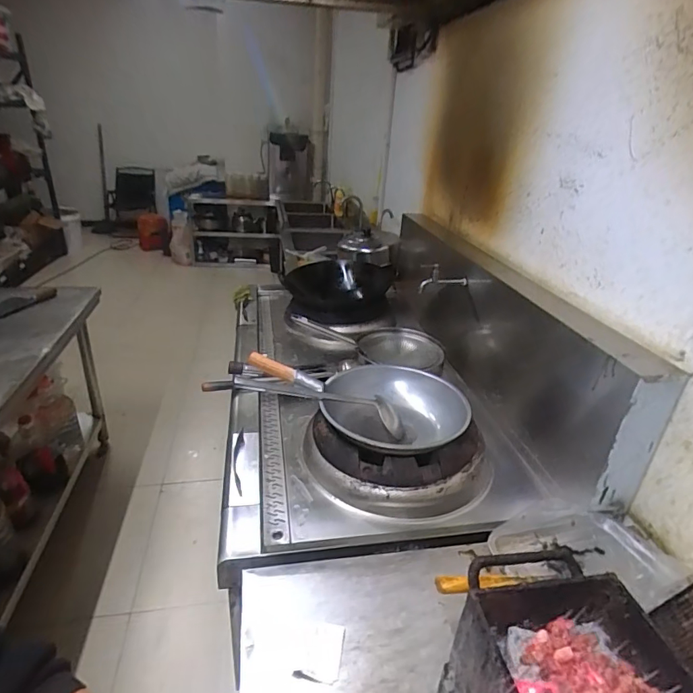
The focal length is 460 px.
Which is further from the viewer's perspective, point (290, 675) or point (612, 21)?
point (612, 21)

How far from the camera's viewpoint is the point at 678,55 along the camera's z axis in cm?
78.9

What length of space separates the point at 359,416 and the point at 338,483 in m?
0.221

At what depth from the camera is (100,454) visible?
228.6cm

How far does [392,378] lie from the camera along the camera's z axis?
1273mm

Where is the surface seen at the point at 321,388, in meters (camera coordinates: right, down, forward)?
(-0.062, 0.107, 1.160)

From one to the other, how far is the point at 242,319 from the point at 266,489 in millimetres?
934

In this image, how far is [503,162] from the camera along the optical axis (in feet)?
4.777

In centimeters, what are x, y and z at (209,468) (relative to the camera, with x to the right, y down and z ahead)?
(-67.2, 59.7, 225.3)

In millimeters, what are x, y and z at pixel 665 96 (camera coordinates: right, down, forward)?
(566, -444, 814)

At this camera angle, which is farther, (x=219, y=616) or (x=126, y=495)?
(x=126, y=495)

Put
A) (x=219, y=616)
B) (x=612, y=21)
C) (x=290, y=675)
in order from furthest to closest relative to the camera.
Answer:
(x=219, y=616)
(x=612, y=21)
(x=290, y=675)

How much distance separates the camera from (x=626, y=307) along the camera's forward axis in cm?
96.4

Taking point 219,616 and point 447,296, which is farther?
point 447,296

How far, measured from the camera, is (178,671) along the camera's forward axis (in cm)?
141.6

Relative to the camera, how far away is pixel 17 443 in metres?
1.774

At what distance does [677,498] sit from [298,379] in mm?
839

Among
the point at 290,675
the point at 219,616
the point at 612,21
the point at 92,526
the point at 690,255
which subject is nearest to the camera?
the point at 290,675

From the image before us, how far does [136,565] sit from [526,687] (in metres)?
1.745

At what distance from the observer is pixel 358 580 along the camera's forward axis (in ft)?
2.652

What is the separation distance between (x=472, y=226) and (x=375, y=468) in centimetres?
102.1

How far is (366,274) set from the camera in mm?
2021

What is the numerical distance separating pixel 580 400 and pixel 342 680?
955 millimetres
